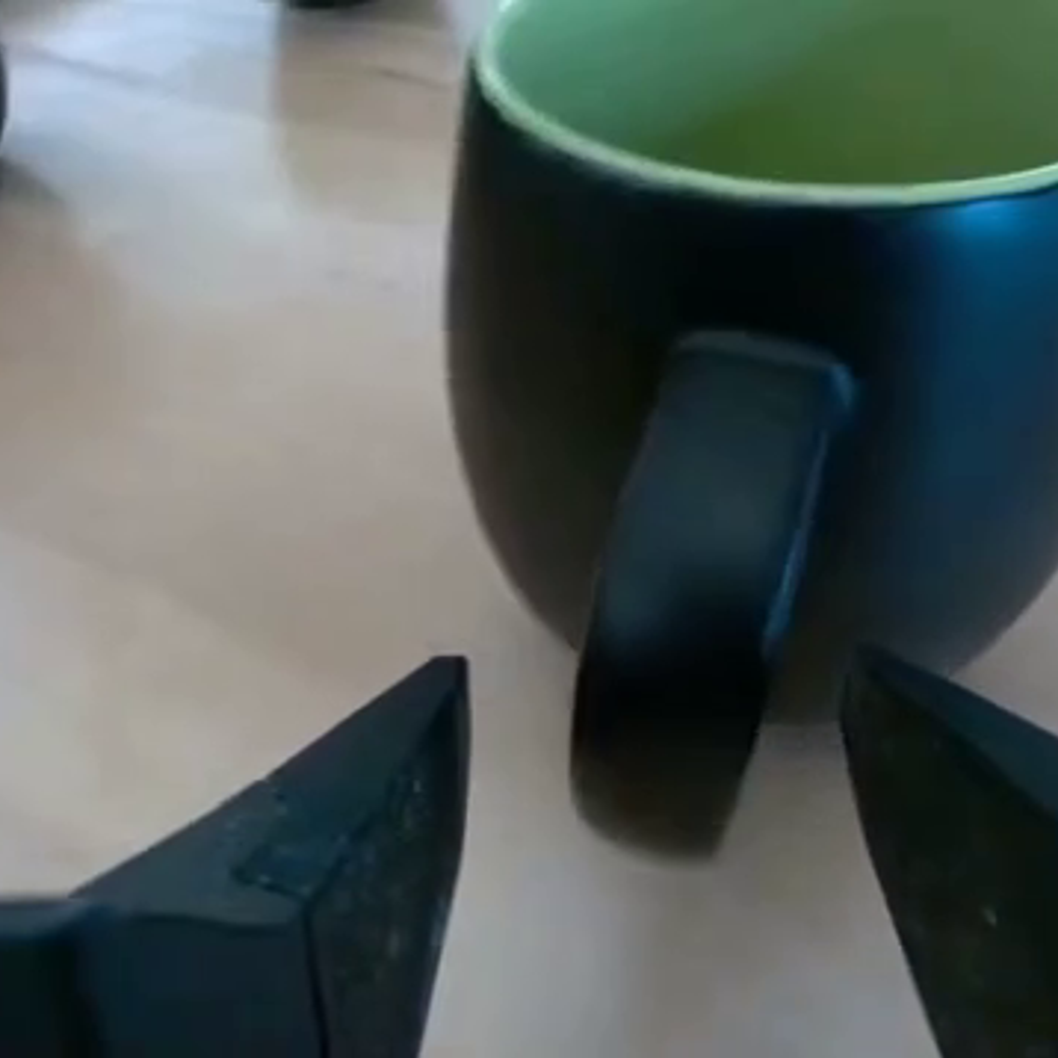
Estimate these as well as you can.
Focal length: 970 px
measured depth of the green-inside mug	9.3 cm.
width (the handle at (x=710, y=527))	1.8 cm.
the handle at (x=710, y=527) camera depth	9.1 cm.
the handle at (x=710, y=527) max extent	5.4 cm.
